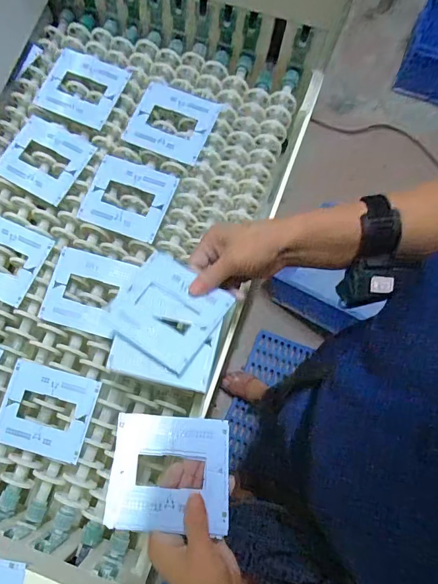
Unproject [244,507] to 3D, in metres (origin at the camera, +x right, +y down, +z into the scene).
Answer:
(0.029, 0.261, 0.422)

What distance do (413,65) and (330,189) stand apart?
0.53m

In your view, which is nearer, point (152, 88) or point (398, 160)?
point (152, 88)

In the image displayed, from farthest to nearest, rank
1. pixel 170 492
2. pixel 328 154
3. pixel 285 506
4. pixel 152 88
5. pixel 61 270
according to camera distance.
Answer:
pixel 328 154, pixel 152 88, pixel 61 270, pixel 285 506, pixel 170 492

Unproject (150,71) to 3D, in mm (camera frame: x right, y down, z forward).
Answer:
(-111, -307, 639)

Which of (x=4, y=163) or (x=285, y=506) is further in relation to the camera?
(x=4, y=163)

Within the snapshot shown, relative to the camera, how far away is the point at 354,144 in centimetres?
199.8

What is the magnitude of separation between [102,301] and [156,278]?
0.10 metres

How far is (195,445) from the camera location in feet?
1.14

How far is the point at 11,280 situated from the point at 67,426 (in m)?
0.20

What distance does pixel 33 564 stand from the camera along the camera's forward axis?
283mm

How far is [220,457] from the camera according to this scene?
345 millimetres

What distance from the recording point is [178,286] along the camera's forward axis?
42.7 centimetres

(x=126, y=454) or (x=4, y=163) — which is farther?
(x=4, y=163)

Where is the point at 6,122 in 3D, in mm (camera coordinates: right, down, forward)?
(-310, -231, 576)

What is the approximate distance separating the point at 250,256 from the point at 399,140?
6.052 ft

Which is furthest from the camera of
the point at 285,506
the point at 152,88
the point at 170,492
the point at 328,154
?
the point at 328,154

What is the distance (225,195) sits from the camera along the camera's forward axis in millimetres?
564

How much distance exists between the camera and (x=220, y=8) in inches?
24.68

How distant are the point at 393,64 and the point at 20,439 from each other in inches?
79.53

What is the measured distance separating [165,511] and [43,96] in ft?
1.92

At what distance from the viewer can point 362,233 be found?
1.397 feet

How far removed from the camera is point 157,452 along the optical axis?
338 millimetres
